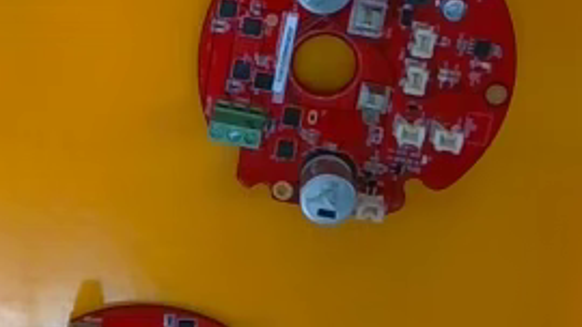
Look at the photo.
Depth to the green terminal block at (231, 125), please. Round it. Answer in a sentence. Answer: The green terminal block at (231, 125) lies at roughly 24 cm from the camera.
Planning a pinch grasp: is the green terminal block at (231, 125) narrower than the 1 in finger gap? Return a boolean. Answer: True
